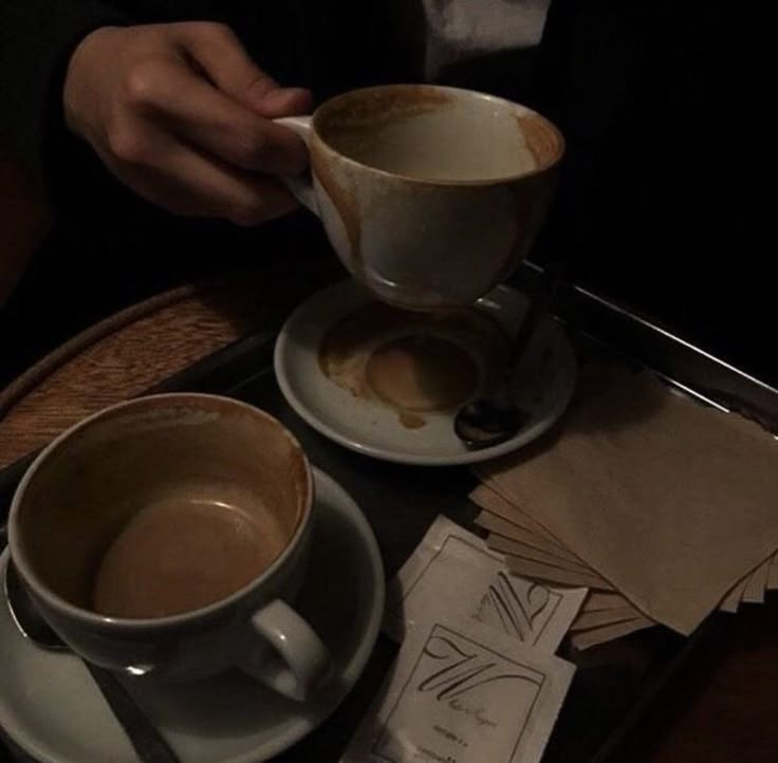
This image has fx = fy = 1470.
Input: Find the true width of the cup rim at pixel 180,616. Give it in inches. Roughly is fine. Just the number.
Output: 4
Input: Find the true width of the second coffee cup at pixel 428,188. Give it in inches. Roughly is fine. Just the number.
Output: 4
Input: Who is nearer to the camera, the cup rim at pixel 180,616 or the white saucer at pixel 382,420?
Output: cup rim
